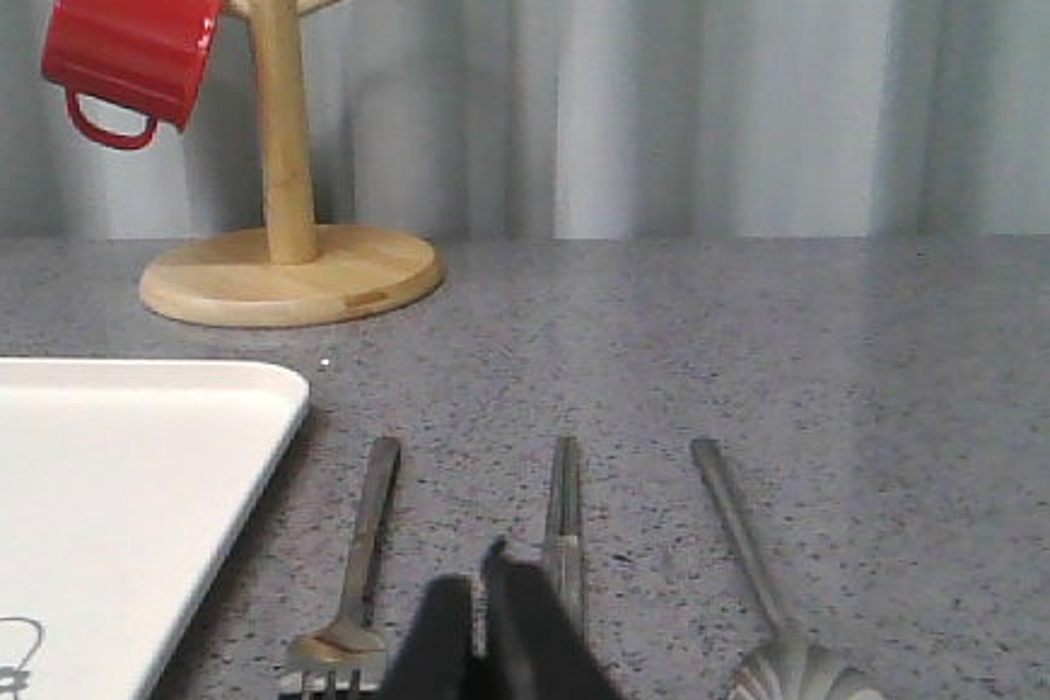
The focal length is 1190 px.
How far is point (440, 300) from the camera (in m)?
0.571
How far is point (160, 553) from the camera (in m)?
0.347
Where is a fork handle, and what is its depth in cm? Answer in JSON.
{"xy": [363, 561], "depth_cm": 33.8}
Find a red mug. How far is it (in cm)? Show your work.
Position in the image: (131, 22)
Edges: (48, 29), (201, 73)
Apparent span = √((201 − 48)² + (73 − 29)²) = 159 px
Real span ≈ 6.7 cm
Distance = focal length × real span ÷ apparent span = 1190 × 6.7 ÷ 159 = 50.1 cm
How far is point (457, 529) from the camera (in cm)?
36.0
